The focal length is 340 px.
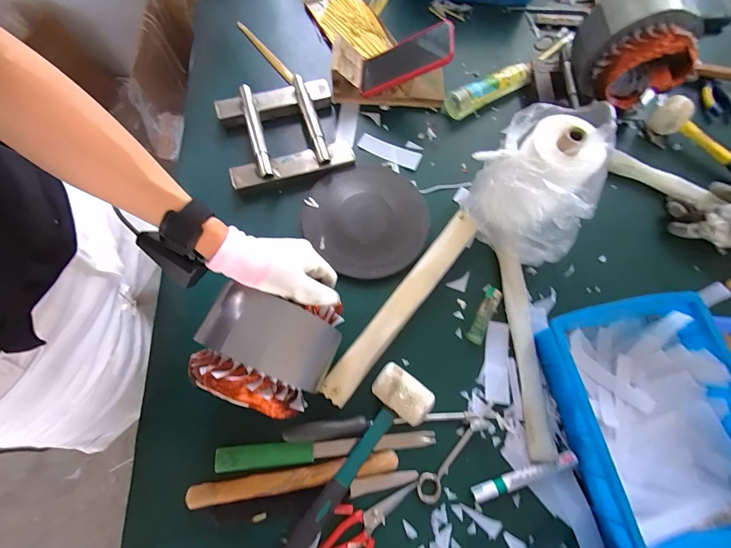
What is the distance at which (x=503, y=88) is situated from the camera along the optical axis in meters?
0.622

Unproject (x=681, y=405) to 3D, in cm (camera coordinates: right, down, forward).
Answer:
(40.0, 16.6, 42.8)

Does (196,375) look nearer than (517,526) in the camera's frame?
Yes

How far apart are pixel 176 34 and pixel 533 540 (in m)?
1.528

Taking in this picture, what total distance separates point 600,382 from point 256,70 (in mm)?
733

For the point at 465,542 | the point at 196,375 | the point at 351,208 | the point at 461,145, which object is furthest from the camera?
the point at 461,145

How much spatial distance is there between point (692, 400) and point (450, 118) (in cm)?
54.6

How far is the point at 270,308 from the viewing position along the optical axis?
13.60 inches

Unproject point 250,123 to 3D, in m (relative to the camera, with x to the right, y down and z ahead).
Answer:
(-0.184, -0.242, 0.544)

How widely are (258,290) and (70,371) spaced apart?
0.252m

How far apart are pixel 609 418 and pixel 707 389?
4.86 inches

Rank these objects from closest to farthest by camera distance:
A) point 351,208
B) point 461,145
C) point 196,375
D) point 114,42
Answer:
1. point 196,375
2. point 351,208
3. point 461,145
4. point 114,42

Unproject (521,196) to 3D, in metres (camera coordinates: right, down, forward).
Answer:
(0.196, -0.097, 0.426)

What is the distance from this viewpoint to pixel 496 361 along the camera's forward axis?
18.91 inches

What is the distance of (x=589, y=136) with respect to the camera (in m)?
0.402

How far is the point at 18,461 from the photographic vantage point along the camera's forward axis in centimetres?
97.0

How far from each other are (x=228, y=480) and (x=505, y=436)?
355 millimetres

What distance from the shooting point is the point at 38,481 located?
0.972m

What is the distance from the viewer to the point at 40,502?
37.89 inches

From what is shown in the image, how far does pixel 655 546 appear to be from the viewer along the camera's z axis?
370 millimetres

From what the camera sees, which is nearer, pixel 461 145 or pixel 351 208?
pixel 351 208

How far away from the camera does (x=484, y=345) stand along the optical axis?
0.486 meters

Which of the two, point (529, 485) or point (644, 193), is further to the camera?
point (644, 193)
